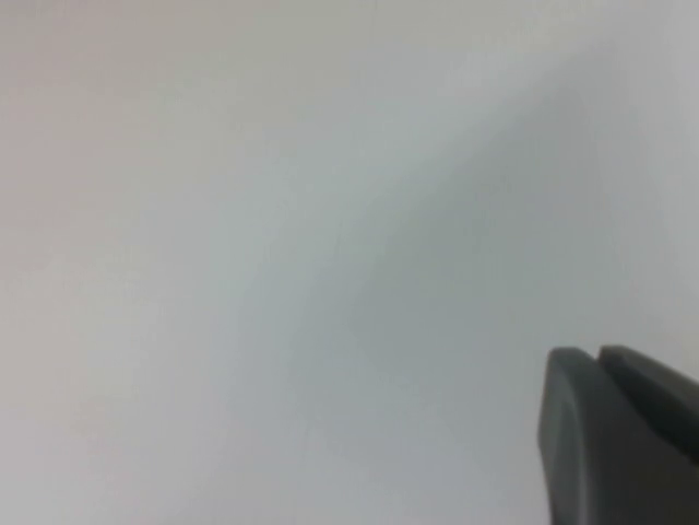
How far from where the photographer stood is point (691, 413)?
8.8 centimetres

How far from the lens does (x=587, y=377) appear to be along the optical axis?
9.9cm

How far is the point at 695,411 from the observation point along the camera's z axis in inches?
3.46

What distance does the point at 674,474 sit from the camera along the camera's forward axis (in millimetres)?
69

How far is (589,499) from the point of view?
60 millimetres

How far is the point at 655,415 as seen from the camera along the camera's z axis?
91 mm

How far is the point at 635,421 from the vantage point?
85 mm
